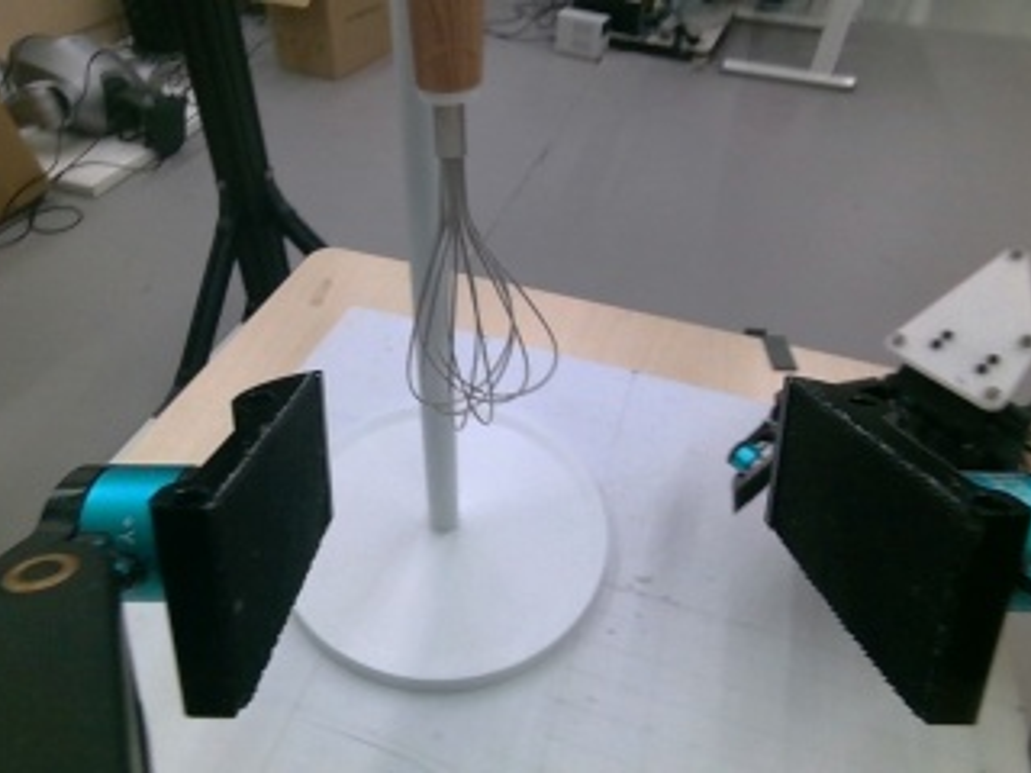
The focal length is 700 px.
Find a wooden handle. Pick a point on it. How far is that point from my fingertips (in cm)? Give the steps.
Where the fingertips would meet: pixel (542, 432), depth ≈ 11.4 cm
Wooden handle: pixel (462, 59), depth ≈ 20.8 cm
Forward = object depth - fingertip depth = 20.8 - 11.4 = 9.4 cm
Right of the fingertips ≈ -1.6 cm
Down from the fingertips ≈ -10.5 cm
Straight-line distance = √(forward² + right² + down²) = √(9.4² + (-1.6)² + (-10.5)²) = 14.2 cm
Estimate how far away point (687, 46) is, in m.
2.727
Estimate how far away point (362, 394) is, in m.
0.534
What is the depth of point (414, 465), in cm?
47.6
